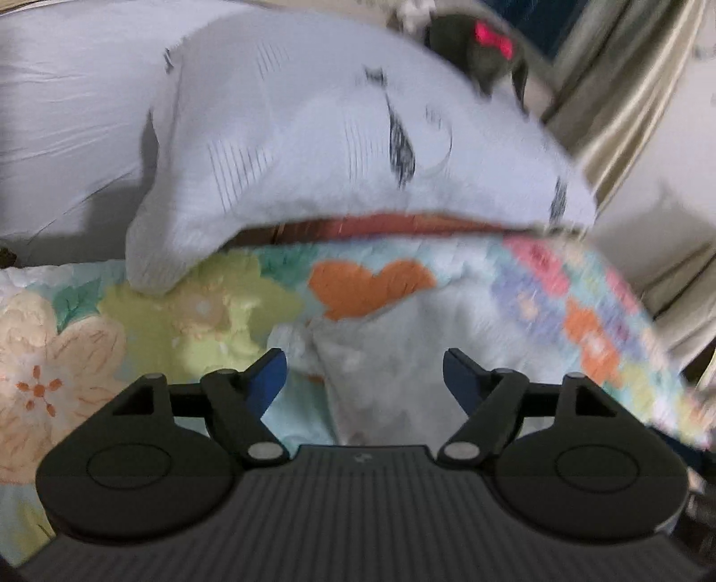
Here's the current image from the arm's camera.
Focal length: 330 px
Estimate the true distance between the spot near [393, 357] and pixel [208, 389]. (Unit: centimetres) 12.6 cm
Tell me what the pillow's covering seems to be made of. The pillow's covering seems to be made of woven fabric.
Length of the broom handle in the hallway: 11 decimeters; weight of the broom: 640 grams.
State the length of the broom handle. The broom handle is 11 decimeters long.
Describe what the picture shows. A dark gripper with two blue-tipped fingers faces a bed with a floral cover, a crumpled pale cloth and a large patterned pillow, with curtains in the background.
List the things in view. Pillow, floral bedding, crumpled pale cloth, curtains, plush-like dark object with a red bow, gripper
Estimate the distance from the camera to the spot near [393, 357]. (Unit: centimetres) 19.3 cm
